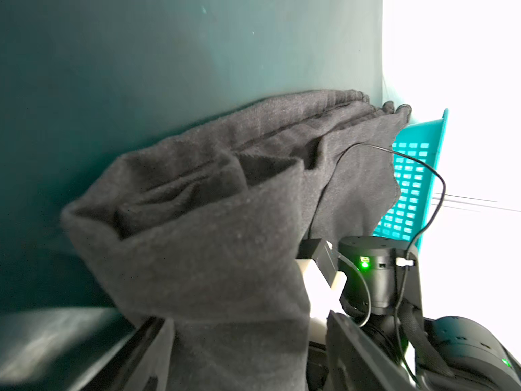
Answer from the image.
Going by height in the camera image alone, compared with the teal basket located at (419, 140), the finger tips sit lower.
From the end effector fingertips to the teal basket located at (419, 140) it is 0.386 meters.
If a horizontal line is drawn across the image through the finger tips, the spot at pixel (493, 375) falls below it.
